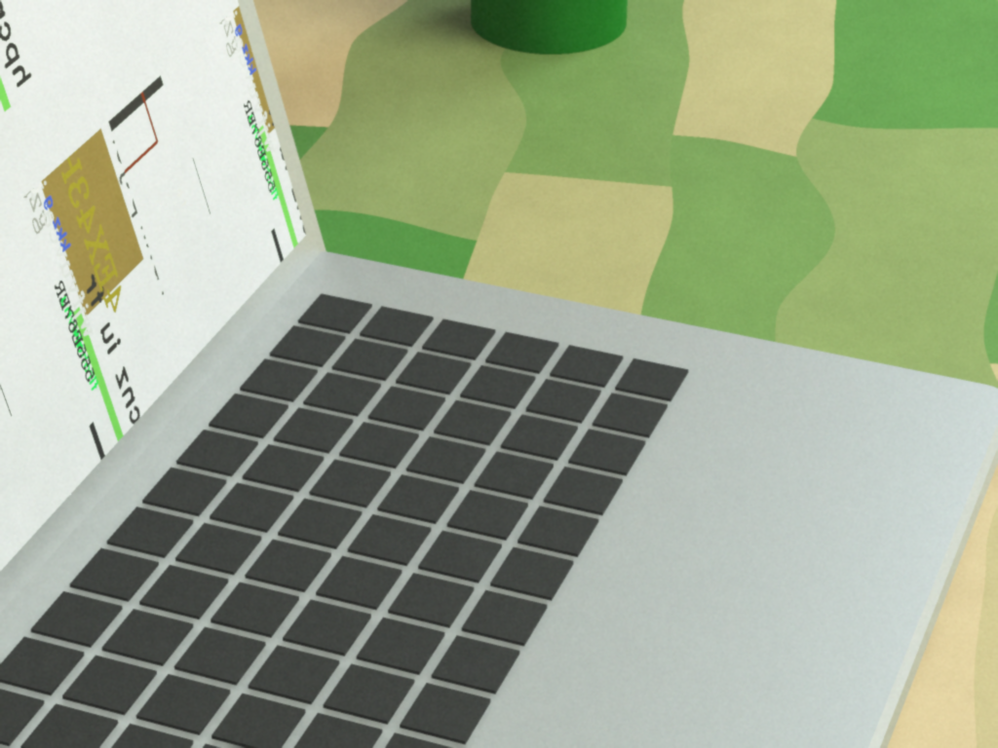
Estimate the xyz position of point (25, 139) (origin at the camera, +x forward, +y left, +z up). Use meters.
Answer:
(0.636, 0.116, 0.057)

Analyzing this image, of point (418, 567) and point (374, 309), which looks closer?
point (418, 567)

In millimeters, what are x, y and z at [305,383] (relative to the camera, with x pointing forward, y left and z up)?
(708, 53, -3)

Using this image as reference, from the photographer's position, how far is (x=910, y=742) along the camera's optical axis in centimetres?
60.4

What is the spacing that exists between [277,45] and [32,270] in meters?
0.298

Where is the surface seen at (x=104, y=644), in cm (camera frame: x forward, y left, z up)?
(61.2, 9.3, -6.4)

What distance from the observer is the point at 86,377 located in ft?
2.156

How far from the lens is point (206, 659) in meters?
0.607

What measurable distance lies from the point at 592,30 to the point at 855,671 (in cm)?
36.5

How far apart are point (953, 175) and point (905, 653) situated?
26.7cm

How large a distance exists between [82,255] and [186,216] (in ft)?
0.169

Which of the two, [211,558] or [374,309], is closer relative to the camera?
[211,558]

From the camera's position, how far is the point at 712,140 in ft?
2.821

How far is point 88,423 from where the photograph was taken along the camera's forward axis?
0.657 meters

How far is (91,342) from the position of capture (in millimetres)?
659

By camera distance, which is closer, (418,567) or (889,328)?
(418,567)

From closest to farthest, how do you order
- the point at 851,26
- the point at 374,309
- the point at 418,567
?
the point at 418,567 → the point at 374,309 → the point at 851,26

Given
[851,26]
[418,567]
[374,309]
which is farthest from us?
[851,26]

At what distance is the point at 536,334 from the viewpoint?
733 mm

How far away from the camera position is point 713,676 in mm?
605

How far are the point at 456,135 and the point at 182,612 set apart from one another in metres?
0.282

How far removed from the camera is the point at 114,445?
669mm

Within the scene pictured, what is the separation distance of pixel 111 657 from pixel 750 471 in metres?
0.175
